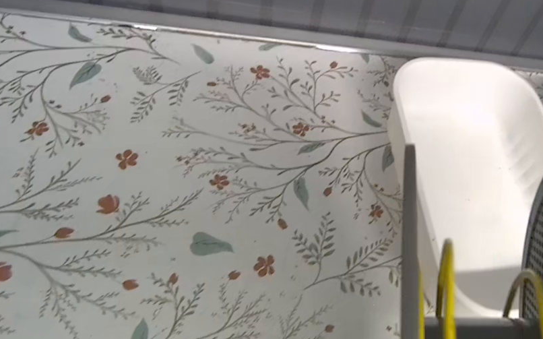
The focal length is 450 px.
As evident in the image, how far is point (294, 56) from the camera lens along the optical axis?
49.9 centimetres

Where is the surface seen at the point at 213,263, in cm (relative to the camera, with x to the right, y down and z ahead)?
(-3.8, 6.6, 38.4)

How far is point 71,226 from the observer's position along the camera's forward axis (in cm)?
39.5

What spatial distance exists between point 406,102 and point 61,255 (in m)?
0.312

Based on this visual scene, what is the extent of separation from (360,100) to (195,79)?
16.3cm

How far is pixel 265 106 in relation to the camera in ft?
1.518

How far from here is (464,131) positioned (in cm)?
46.2

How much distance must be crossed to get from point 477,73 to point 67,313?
0.395m

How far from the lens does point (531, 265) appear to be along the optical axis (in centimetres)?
17.1

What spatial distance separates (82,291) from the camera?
37.1 cm

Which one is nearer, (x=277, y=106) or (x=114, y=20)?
(x=277, y=106)

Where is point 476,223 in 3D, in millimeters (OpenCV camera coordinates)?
(197, 50, 407)

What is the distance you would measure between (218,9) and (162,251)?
0.273 meters

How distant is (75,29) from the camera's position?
49.2 centimetres

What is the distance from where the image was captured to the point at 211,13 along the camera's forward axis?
54.7cm

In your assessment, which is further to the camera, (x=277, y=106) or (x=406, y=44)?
(x=406, y=44)

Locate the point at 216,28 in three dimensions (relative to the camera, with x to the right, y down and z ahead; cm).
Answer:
(-5.1, -14.1, 51.4)

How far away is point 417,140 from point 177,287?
250 mm

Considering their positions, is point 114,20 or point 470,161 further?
point 114,20

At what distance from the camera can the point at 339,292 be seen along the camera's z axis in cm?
37.4

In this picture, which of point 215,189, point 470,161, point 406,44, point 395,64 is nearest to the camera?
point 215,189

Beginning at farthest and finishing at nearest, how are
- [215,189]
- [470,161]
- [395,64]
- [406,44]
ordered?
[406,44], [395,64], [470,161], [215,189]

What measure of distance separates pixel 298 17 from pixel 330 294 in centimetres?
31.1
